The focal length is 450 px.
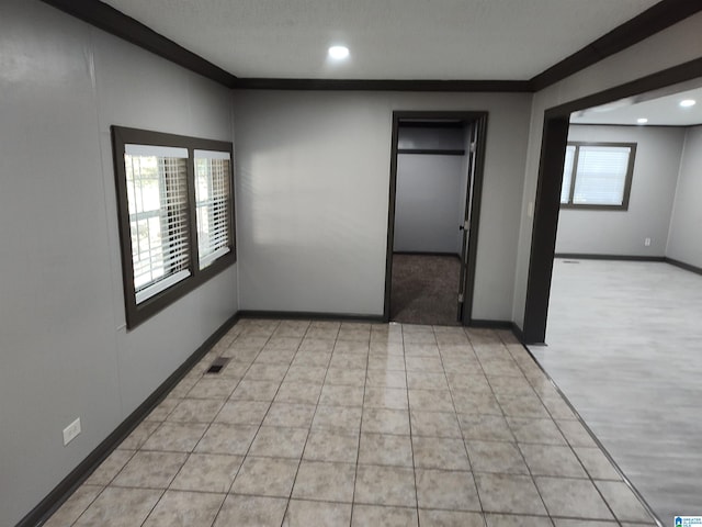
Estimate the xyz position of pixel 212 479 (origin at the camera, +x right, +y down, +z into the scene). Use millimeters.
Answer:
(-755, 1173, 2449)

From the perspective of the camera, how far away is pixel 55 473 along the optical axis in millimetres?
2227

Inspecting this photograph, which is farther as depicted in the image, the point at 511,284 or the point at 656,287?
the point at 656,287

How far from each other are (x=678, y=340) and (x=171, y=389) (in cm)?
483

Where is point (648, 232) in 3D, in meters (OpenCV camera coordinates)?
(5.45, -0.57, 8.24)

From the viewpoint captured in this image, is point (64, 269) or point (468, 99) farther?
point (468, 99)

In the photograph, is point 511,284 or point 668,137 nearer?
point 511,284

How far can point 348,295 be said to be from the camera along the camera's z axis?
4.94 metres

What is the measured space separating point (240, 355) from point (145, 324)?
1.18 m

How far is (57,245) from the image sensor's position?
7.14 ft

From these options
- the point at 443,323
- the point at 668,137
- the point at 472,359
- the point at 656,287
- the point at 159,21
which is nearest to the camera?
the point at 159,21

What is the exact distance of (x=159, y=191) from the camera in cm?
322

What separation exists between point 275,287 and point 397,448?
103 inches

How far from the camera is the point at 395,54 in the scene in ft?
10.9

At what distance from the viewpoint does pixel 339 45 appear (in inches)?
122

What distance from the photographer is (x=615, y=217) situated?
325 inches

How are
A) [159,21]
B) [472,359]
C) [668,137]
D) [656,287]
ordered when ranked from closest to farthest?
[159,21], [472,359], [656,287], [668,137]

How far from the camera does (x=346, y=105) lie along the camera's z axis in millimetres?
4520

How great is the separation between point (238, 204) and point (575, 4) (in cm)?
348

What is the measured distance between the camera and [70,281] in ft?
7.50

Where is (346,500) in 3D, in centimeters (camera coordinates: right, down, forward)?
(-3, 121, 231)

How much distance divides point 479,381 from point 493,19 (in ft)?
8.50

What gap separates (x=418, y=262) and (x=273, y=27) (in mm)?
5702
